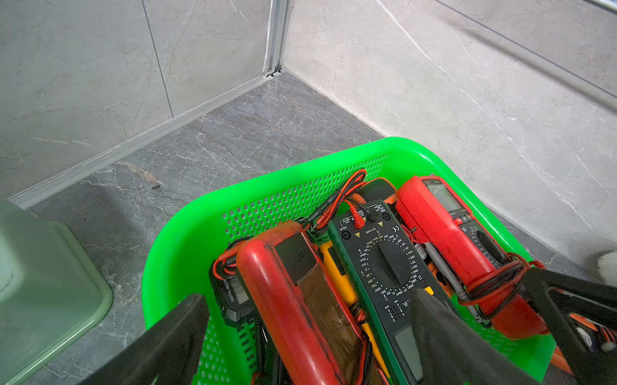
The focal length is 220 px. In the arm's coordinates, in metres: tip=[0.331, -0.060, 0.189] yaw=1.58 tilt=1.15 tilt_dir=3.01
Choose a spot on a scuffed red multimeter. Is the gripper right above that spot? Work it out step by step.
Scuffed red multimeter: pixel (283, 300)
Going straight down, the gripper lands at: (278, 327)
Error right in the image ≈ 0.002 m
Error up in the image ≈ 0.015 m
Image right, in the arm's axes = (cos(yaw), sin(yaw)) = (cos(1.58), sin(1.58)) = (-0.009, 1.000)
Image up, in the arm's axes = (-sin(yaw), cos(yaw)) = (-1.000, -0.009)
Move = error right × image right + error up × image up = 0.002 × (-0.009, 1.000) + 0.015 × (-1.000, -0.009) = (-0.015, 0.002) m
Target = tip + move = (0.331, -0.060) + (-0.015, 0.002) = (0.316, -0.058) m
Length of the move = √((-0.015)² + 0.002²) = 0.015 m
Lined up (within 0.02 m)? 0.015 < 0.02, so yes
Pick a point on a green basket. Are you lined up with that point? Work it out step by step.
Green basket: pixel (187, 240)
Going straight down, the gripper lands at: (278, 327)
Error right in the image ≈ -0.078 m
Error up in the image ≈ 0.059 m
Image right, in the arm's axes = (cos(yaw), sin(yaw)) = (cos(1.58), sin(1.58)) = (-0.009, 1.000)
Image up, in the arm's axes = (-sin(yaw), cos(yaw)) = (-1.000, -0.009)
Move = error right × image right + error up × image up = -0.078 × (-0.009, 1.000) + 0.059 × (-1.000, -0.009) = (-0.058, -0.079) m
Target = tip + move = (0.331, -0.060) + (-0.058, -0.079) = (0.273, -0.139) m
Length of the move = √((-0.058)² + (-0.079)²) = 0.098 m
Lined up (within 0.02 m)? 0.098 ≥ 0.02, so no
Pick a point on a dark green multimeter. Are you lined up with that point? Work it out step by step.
Dark green multimeter: pixel (377, 252)
Going straight down, the gripper lands at: (278, 327)
Error right in the image ≈ 0.106 m
Error up in the image ≈ 0.068 m
Image right, in the arm's axes = (cos(yaw), sin(yaw)) = (cos(1.58), sin(1.58)) = (-0.009, 1.000)
Image up, in the arm's axes = (-sin(yaw), cos(yaw)) = (-1.000, -0.009)
Move = error right × image right + error up × image up = 0.106 × (-0.009, 1.000) + 0.068 × (-1.000, -0.009) = (-0.069, 0.105) m
Target = tip + move = (0.331, -0.060) + (-0.069, 0.105) = (0.262, 0.045) m
Length of the move = √((-0.069)² + 0.105²) = 0.126 m
Lined up (within 0.02 m)? 0.126 ≥ 0.02, so no
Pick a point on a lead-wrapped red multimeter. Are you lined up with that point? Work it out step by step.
Lead-wrapped red multimeter: pixel (440, 226)
Going straight down, the gripper lands at: (278, 327)
Error right in the image ≈ 0.179 m
Error up in the image ≈ 0.095 m
Image right, in the arm's axes = (cos(yaw), sin(yaw)) = (cos(1.58), sin(1.58)) = (-0.009, 1.000)
Image up, in the arm's axes = (-sin(yaw), cos(yaw)) = (-1.000, -0.009)
Move = error right × image right + error up × image up = 0.179 × (-0.009, 1.000) + 0.095 × (-1.000, -0.009) = (-0.097, 0.178) m
Target = tip + move = (0.331, -0.060) + (-0.097, 0.178) = (0.234, 0.118) m
Length of the move = √((-0.097)² + 0.178²) = 0.203 m
Lined up (within 0.02 m)? 0.203 ≥ 0.02, so no
